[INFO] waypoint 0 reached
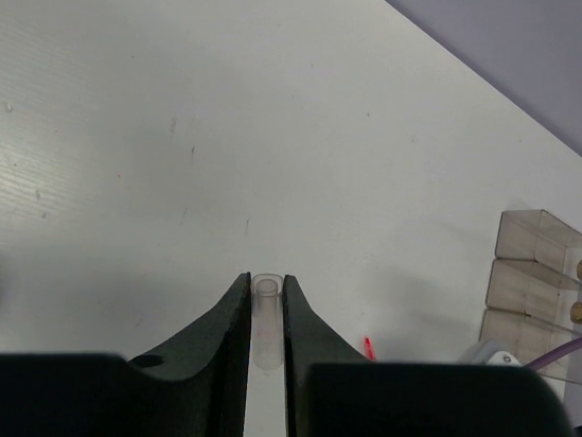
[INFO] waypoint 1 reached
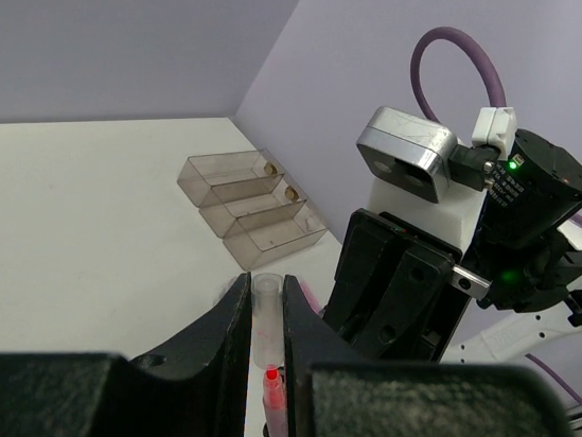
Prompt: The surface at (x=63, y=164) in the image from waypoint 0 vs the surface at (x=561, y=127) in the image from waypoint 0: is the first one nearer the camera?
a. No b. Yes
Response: b. Yes

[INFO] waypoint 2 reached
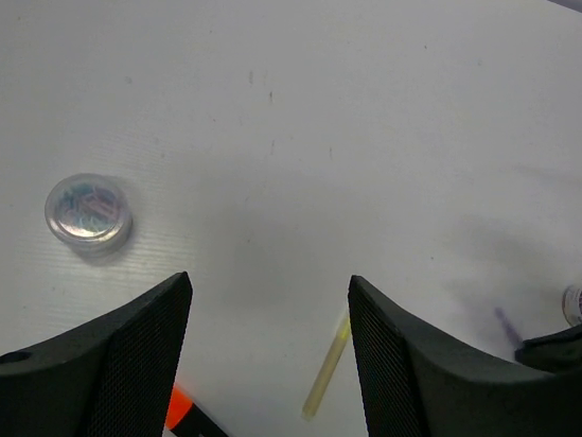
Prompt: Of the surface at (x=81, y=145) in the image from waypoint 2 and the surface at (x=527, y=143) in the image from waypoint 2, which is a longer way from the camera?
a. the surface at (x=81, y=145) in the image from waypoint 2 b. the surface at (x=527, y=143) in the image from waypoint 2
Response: b. the surface at (x=527, y=143) in the image from waypoint 2

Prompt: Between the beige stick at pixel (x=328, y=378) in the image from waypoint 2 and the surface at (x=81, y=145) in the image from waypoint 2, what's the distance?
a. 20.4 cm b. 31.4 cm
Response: b. 31.4 cm

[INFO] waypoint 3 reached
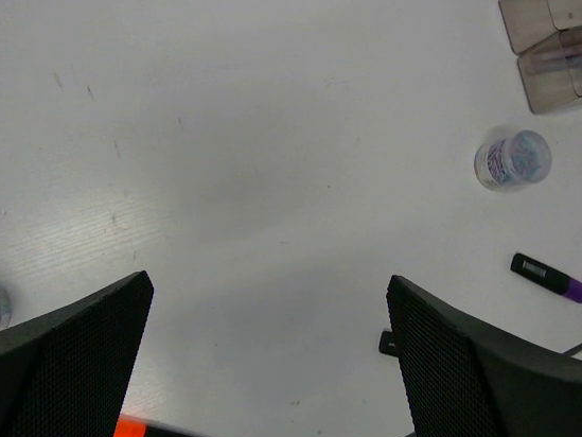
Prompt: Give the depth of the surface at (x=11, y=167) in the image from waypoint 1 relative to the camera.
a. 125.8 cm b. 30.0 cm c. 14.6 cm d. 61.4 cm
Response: d. 61.4 cm

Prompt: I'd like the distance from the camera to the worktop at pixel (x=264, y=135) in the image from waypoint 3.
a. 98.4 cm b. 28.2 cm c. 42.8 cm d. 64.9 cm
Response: c. 42.8 cm

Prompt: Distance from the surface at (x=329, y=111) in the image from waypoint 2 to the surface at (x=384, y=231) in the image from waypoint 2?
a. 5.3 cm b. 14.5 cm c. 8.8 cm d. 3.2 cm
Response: b. 14.5 cm

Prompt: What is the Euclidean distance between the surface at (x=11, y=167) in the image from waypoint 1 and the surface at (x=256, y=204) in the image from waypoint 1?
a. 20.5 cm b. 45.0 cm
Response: b. 45.0 cm

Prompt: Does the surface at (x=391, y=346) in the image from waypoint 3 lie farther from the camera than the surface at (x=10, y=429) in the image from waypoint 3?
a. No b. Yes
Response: b. Yes

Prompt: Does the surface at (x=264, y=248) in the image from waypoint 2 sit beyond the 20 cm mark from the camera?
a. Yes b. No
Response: a. Yes

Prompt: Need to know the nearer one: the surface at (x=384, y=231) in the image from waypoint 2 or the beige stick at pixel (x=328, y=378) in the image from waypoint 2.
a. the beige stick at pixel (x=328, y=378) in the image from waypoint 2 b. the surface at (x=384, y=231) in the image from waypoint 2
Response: a. the beige stick at pixel (x=328, y=378) in the image from waypoint 2

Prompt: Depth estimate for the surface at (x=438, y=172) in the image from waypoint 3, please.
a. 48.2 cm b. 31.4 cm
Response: a. 48.2 cm

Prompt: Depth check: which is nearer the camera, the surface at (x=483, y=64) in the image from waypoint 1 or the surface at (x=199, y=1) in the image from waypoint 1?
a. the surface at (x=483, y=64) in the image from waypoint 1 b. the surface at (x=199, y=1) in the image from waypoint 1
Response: a. the surface at (x=483, y=64) in the image from waypoint 1

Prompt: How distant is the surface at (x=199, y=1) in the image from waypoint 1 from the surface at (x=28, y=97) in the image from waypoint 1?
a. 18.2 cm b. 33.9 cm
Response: b. 33.9 cm

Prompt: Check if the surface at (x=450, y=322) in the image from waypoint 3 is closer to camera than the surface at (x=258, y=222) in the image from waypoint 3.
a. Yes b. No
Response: a. Yes

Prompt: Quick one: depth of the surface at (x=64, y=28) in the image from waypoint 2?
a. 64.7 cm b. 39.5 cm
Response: b. 39.5 cm

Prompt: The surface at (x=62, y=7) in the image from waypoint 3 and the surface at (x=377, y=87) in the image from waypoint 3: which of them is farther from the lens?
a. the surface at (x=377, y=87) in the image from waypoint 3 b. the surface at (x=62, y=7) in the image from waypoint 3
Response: a. the surface at (x=377, y=87) in the image from waypoint 3

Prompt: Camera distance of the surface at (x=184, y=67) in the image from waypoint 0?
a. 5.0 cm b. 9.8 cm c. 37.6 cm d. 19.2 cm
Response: c. 37.6 cm

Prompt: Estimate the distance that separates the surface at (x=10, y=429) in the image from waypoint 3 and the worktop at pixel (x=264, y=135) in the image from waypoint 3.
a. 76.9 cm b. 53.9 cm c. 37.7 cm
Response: c. 37.7 cm

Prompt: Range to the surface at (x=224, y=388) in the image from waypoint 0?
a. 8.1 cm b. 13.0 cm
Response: a. 8.1 cm

